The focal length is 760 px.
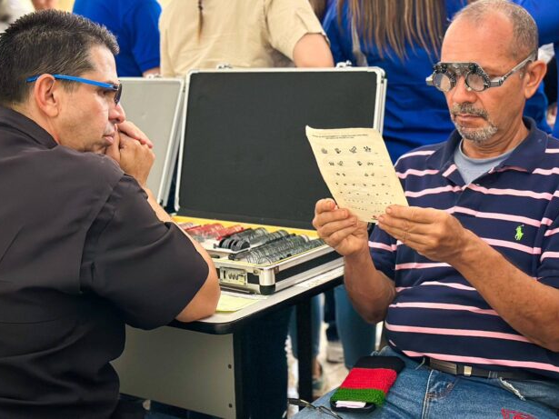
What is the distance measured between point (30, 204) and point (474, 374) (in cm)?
103

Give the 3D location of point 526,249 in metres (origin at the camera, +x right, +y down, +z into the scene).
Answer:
(0.55, 0.09, 1.70)

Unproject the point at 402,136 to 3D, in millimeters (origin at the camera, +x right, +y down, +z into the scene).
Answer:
(415, -246, 2574)

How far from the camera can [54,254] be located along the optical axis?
1479 millimetres

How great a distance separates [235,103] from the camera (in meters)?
2.56

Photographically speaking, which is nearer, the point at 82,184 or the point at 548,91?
the point at 82,184

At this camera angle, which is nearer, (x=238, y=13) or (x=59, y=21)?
(x=59, y=21)

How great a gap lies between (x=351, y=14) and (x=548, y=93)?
114cm

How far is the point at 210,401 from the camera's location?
6.38 ft

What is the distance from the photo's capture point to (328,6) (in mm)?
2778

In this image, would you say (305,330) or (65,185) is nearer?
(65,185)

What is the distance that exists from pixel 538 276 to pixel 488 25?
588mm

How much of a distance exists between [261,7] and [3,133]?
3.93ft

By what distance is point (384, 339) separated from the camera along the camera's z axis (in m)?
2.00

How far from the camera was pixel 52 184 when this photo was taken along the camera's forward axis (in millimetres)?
1517

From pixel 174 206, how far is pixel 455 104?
1.27 meters

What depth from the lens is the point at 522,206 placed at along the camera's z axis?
172 centimetres

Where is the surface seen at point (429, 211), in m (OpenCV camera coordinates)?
(0.30, 0.00, 1.53)

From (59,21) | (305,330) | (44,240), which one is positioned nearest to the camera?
(44,240)

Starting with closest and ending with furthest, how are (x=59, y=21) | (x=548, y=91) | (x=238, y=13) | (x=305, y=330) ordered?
(x=59, y=21) < (x=305, y=330) < (x=238, y=13) < (x=548, y=91)

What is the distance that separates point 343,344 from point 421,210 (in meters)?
1.57

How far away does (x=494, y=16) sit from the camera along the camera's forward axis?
1.77m

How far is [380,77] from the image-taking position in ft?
7.42
